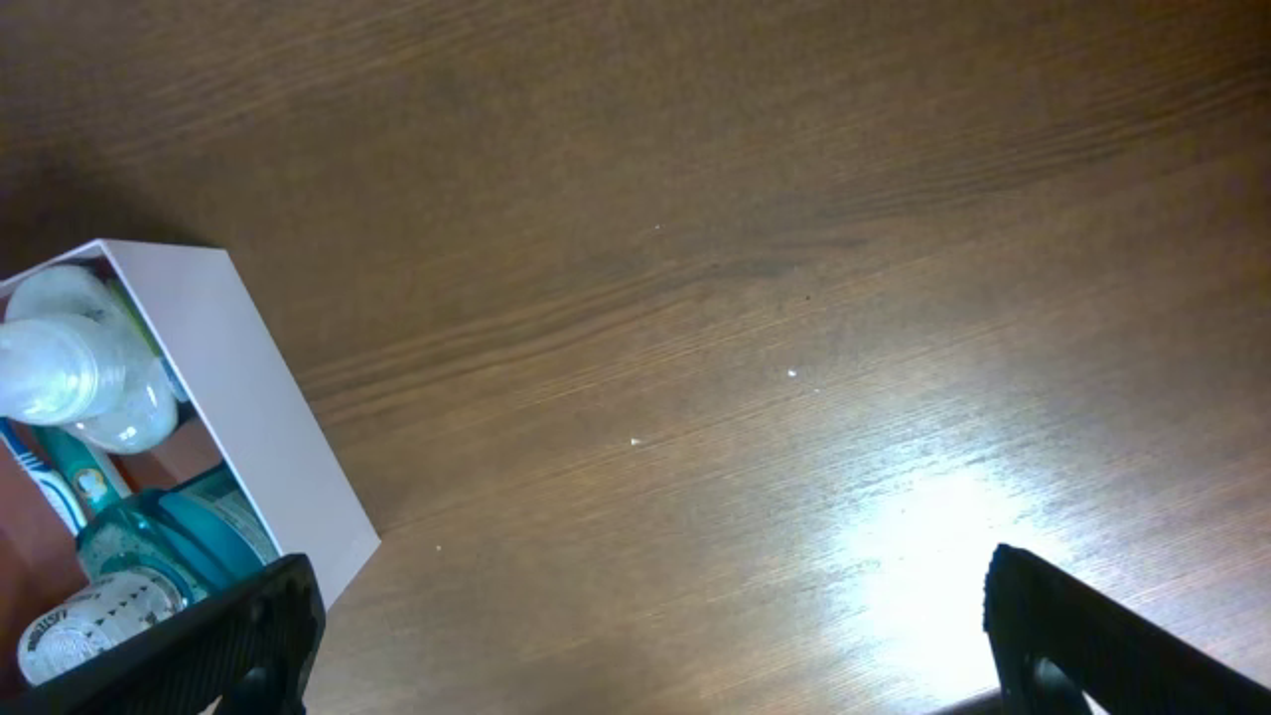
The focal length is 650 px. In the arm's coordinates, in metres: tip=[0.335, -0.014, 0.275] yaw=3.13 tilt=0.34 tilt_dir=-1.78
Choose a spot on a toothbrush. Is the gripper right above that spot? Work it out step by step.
Toothbrush: pixel (60, 495)
Going straight down, the gripper lands at: (600, 367)
Gap right in the picture ≈ -0.291 m
Gap up in the picture ≈ -0.066 m
Picture right, in the arm's axes = (cos(yaw), sin(yaw)) = (cos(3.13), sin(3.13)) = (-1.000, 0.012)
Picture up, in the arm's axes = (-sin(yaw), cos(yaw)) = (-0.012, -1.000)
Move = gap right × picture right + gap up × picture up = -0.291 × (-1.000, 0.012) + (-0.066) × (-0.012, -1.000) = (0.292, 0.063) m
New position = tip + move = (0.335, -0.014) + (0.292, 0.063) = (0.627, 0.049) m
Length of the move = √(0.292² + 0.063²) = 0.299 m
Lined up (within 0.02 m)? 0.299 ≥ 0.02, so no
